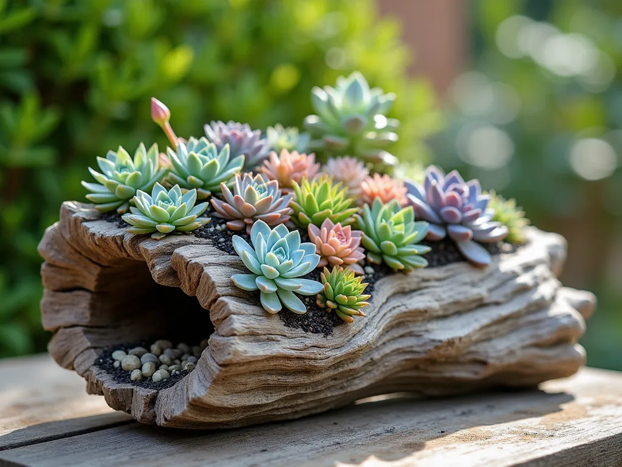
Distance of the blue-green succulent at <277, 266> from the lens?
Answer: 71.1 cm
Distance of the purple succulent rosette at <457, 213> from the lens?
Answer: 83.9 cm
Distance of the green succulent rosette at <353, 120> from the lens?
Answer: 87.0 cm
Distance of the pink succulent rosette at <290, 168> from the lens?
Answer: 80.8 cm
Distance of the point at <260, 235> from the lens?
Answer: 72.0 cm
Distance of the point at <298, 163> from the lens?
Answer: 81.1 cm
